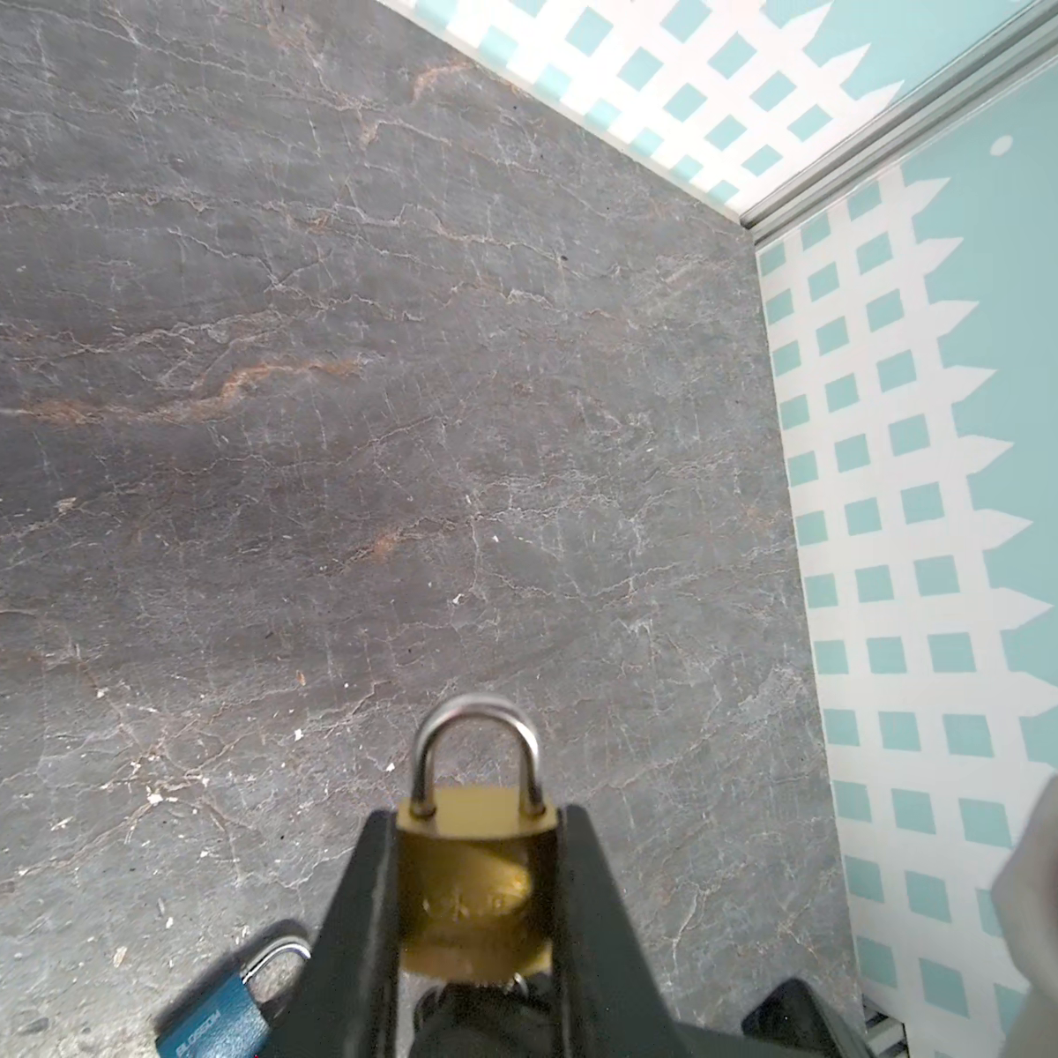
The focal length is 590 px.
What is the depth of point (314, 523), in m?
0.319
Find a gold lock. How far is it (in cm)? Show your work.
Position in the image: (476, 835)
Endpoints: (399, 838), (555, 838)
Size in pixels = 555 - 399 = 156 px
Real size ≈ 2.2 cm
Depth = focal length · real size / size in pixels = 590 · 2.2 / 156 = 8.3 cm
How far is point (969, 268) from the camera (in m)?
0.515
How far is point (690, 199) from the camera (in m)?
0.597
